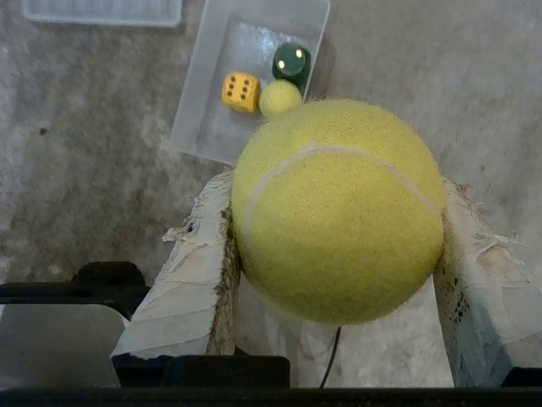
### Estimate the real-world distance between the spot at pixel [483, 90] and the box @ [210, 124].
446 millimetres

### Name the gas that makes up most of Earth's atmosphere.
Nitrogen

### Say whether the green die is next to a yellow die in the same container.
Yes, it is

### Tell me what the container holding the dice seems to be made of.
Clear plastic

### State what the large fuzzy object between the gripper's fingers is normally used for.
It is normally used for playing tennis.

### Estimate depth: the box @ [210, 124].
621 millimetres

